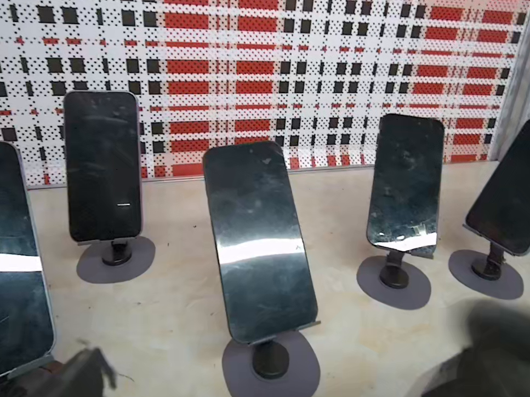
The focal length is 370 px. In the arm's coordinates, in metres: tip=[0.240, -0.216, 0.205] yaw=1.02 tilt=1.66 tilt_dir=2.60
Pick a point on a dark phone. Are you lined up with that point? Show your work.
Dark phone: pixel (409, 162)
Where the gripper would land if lowered vertically: below the image
Offset right in the image: about 0.155 m
Offset up in the image: about 0.310 m
Image right, in the arm's axes = (cos(yaw), sin(yaw)) = (cos(1.02), sin(1.02)) = (0.523, 0.852)
Image up, in the arm's axes = (-sin(yaw), cos(yaw)) = (-0.852, 0.523)
Move = offset right * image right + offset up * image up = 0.155 * (0.523, 0.852) + 0.310 * (-0.852, 0.523) = (-0.183, 0.294) m
Target = tip + move = (0.240, -0.216) + (-0.183, 0.294) = (0.057, 0.078) m
Distance to move = sqrt((-0.183)^2 + 0.294^2) = 0.346 m
Lined up (within 0.02 m)? 0.346 >= 0.02, so no
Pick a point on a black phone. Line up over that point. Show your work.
Black phone: pixel (102, 139)
Where the gripper would land if lowered vertically: below the image
Offset right in the image: about -0.172 m
Offset up in the image: about 0.293 m
Image right, in the arm's axes = (cos(yaw), sin(yaw)) = (cos(1.02), sin(1.02)) = (0.523, 0.852)
Image up, in the arm's axes = (-sin(yaw), cos(yaw)) = (-0.852, 0.523)
Move = offset right * image right + offset up * image up = -0.172 * (0.523, 0.852) + 0.293 * (-0.852, 0.523) = (-0.340, 0.007) m
Target = tip + move = (0.240, -0.216) + (-0.340, 0.007) = (-0.100, -0.209) m
Distance to move = sqrt((-0.340)^2 + 0.007^2) = 0.340 m
Lined up already (within 0.02 m)? 0.340 >= 0.02, so no
